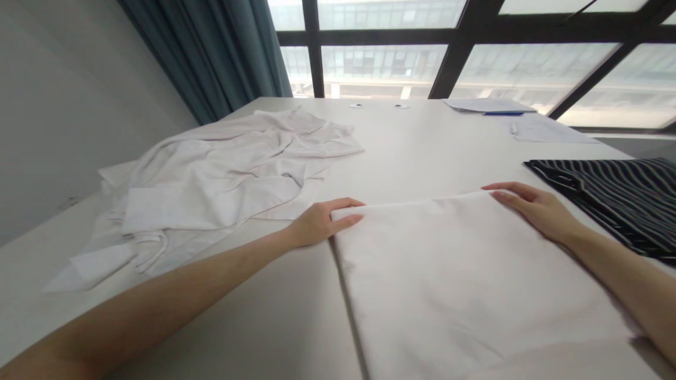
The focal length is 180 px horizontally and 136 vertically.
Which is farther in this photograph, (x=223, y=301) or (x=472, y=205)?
(x=472, y=205)

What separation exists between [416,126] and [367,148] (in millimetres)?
258

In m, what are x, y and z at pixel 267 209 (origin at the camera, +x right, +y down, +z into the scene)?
(-0.126, 0.047, 0.325)

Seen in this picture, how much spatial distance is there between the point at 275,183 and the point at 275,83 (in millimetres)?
1089

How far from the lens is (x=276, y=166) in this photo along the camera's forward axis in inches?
15.59

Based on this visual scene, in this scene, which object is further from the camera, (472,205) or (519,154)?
(519,154)

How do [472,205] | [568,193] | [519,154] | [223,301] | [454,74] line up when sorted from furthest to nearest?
1. [454,74]
2. [519,154]
3. [568,193]
4. [472,205]
5. [223,301]

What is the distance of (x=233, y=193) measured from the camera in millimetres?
345

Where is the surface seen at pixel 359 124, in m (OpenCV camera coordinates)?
(0.072, -0.299, 0.645)

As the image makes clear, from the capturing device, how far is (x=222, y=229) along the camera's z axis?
29.7 centimetres

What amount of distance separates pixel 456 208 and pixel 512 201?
0.260 feet

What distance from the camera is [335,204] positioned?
0.876 ft

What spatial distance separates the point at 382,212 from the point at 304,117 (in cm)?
45.8

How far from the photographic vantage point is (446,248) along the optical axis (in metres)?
0.245

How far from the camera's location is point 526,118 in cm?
67.4

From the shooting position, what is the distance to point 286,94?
1.161 meters

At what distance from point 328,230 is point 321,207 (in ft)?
0.146

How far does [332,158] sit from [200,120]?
1312mm

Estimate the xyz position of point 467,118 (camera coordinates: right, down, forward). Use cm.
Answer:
(47.7, -34.8, 69.1)

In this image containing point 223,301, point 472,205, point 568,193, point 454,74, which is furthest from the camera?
point 454,74

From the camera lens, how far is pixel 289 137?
1.638 ft

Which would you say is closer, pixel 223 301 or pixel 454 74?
pixel 223 301

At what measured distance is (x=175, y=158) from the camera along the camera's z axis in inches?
13.72
